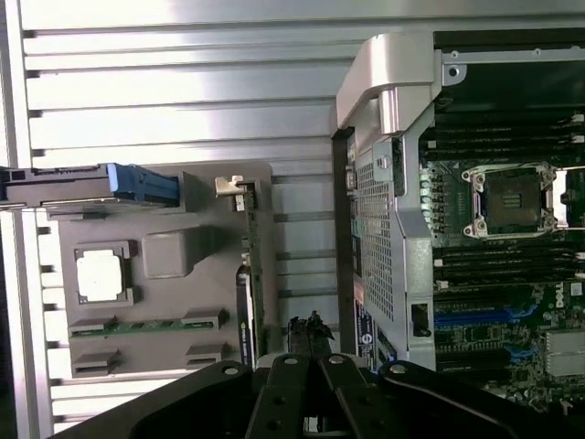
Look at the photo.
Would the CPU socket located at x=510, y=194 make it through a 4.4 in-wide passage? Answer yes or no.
Yes.
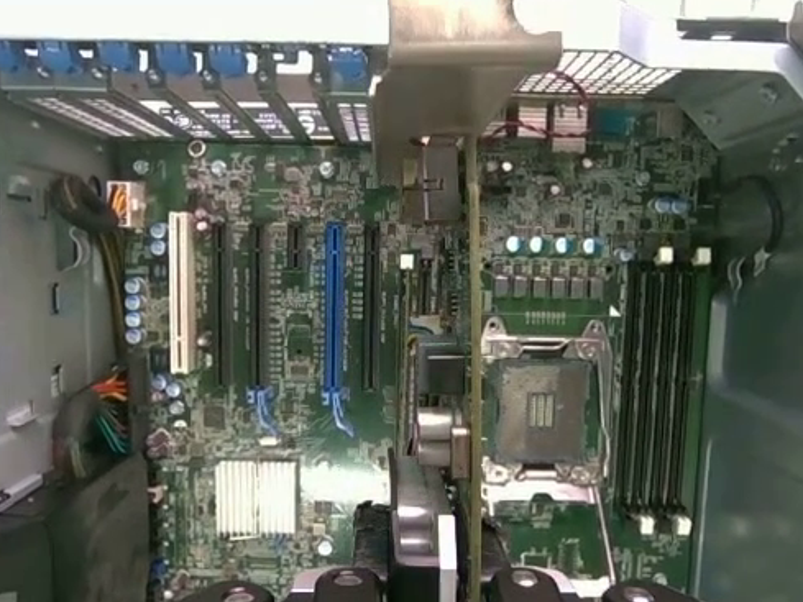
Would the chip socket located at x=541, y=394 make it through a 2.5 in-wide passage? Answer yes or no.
Yes.
